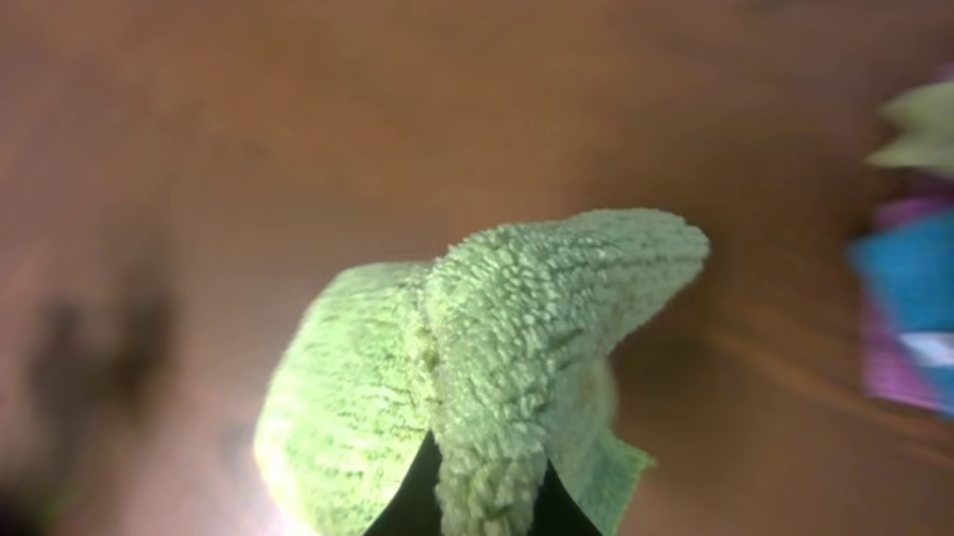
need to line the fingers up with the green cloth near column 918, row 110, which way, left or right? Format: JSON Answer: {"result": "right"}
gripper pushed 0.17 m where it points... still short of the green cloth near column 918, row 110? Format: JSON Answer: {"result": true}
